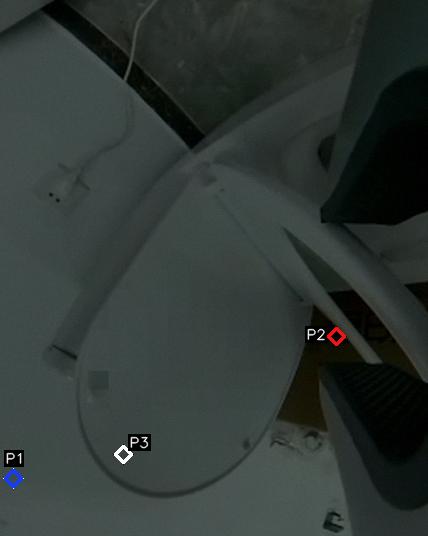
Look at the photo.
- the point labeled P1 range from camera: 275 mm.
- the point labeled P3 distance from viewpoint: 231 mm.
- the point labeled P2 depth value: 524 mm.
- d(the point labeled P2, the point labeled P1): 694 mm.
